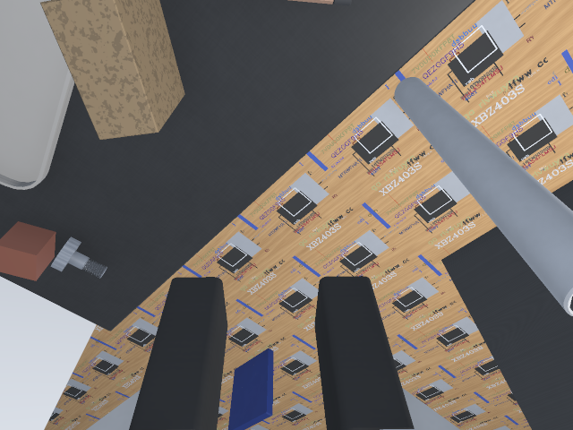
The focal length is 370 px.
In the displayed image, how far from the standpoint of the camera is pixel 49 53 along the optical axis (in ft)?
0.996

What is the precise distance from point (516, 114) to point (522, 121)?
0.120ft

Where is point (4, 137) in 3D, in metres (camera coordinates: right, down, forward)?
(-0.274, -0.075, 0.345)

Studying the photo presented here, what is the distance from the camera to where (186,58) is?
312 millimetres

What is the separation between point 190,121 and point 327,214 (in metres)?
1.074

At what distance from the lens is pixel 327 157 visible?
125.1cm

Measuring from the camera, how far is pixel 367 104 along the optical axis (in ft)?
3.772

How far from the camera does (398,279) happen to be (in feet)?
5.208

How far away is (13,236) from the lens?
1.273 feet

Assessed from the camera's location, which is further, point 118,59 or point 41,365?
point 41,365

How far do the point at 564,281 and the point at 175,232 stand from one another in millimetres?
475

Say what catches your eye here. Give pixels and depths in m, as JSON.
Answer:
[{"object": "box", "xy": [118, 62], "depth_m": 0.228}, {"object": "bolt", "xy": [76, 259], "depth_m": 0.408}, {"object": "block", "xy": [25, 251], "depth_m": 0.380}]

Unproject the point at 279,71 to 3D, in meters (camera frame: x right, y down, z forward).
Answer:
(-0.006, -0.125, 0.319)

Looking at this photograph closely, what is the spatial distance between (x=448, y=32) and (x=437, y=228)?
0.695 m

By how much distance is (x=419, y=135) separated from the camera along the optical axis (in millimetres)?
1213

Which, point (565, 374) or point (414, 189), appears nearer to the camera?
point (565, 374)

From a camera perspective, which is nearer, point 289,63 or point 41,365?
point 289,63

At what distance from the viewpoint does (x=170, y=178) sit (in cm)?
37.8
